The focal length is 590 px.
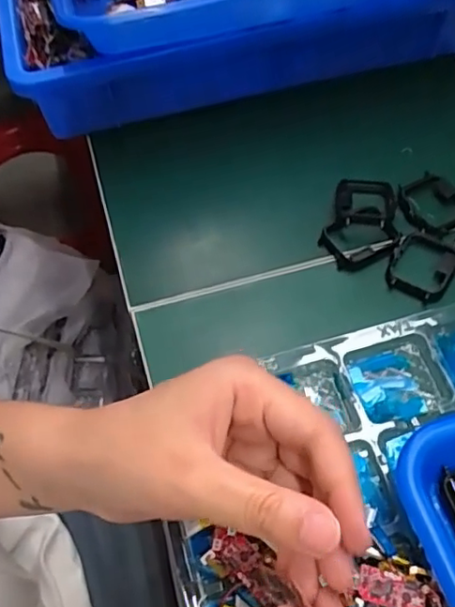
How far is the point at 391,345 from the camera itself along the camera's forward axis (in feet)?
1.091

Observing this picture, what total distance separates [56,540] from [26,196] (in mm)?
1115

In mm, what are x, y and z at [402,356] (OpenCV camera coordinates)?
(100, 31, 332)

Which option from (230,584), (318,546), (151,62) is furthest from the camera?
(151,62)

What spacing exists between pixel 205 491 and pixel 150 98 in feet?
1.083

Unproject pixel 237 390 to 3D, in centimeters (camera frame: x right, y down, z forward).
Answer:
(0.4, 3.2, 21.4)

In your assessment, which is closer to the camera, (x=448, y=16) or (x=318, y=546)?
(x=318, y=546)

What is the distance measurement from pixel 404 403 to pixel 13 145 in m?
0.974

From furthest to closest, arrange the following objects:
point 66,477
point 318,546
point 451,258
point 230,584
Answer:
point 451,258
point 230,584
point 66,477
point 318,546

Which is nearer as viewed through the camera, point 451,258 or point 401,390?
point 401,390

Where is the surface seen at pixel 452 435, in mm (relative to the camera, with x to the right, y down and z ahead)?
(106, 62, 271)

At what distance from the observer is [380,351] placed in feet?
1.090

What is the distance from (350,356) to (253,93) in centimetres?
23.9

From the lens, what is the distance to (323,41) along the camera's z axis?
0.418m

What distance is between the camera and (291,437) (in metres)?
0.209

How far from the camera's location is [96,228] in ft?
4.631

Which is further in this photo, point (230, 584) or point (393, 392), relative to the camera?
point (393, 392)

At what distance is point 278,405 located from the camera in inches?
8.22

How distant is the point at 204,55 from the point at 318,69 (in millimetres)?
94

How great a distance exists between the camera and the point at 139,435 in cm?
21.3

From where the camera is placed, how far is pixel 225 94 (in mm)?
459

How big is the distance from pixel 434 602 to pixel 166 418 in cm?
13.9

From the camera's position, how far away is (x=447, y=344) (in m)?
0.337
